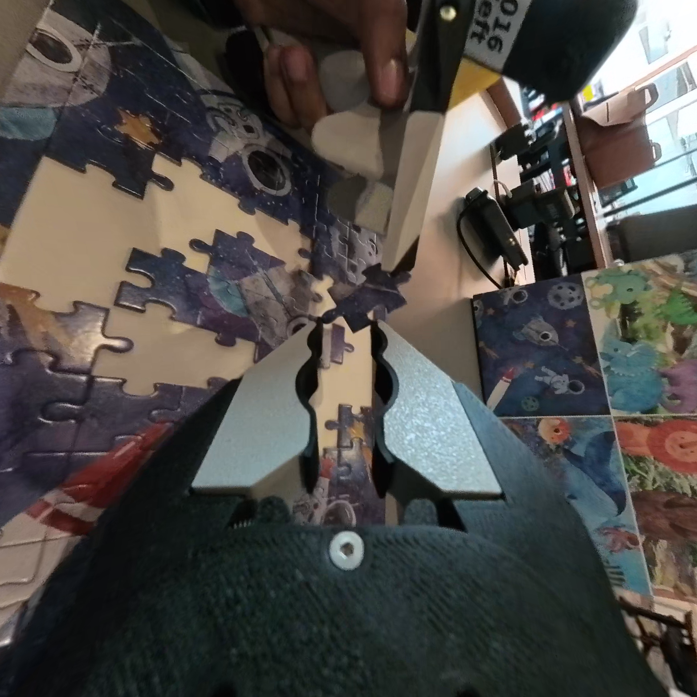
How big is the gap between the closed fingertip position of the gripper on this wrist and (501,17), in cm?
18.2

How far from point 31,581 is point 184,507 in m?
0.084

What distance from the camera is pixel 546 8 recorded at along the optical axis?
145mm

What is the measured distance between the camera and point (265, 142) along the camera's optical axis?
186 mm

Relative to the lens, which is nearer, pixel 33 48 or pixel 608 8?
pixel 33 48

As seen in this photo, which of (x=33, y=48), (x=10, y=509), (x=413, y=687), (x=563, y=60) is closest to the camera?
(x=413, y=687)

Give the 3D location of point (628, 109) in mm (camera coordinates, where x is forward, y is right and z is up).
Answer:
(1566, 1500, 1279)

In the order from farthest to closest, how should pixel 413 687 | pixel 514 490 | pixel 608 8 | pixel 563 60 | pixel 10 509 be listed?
pixel 563 60, pixel 608 8, pixel 10 509, pixel 514 490, pixel 413 687

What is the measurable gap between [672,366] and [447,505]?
0.344 metres

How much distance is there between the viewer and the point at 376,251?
0.809 feet

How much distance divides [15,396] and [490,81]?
1.712 feet

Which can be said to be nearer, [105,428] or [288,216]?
[105,428]

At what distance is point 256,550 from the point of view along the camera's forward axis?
5.0 cm

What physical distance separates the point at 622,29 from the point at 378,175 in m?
0.140

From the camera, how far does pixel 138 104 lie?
0.453 feet

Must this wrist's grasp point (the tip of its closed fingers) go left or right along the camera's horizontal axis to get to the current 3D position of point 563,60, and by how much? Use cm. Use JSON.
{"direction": "right", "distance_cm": 11.6}

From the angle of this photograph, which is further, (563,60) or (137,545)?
(563,60)

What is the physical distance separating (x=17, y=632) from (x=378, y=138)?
21.8 centimetres

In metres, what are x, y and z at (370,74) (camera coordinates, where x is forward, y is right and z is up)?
(0.132, 0.010, 0.123)

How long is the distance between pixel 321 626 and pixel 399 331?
8.69 inches

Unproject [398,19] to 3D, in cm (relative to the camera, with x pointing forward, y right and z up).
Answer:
(12.5, 2.1, 14.1)

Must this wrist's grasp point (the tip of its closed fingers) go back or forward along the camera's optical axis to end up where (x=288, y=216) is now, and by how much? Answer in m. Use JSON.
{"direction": "forward", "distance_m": 0.036}

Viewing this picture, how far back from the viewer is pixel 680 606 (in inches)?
125.05

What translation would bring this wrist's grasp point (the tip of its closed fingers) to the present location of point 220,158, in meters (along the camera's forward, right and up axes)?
(0.009, -0.071, 0.091)

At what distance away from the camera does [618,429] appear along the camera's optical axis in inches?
11.00

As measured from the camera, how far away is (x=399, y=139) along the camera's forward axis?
0.131 metres

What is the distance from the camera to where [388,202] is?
0.176 m
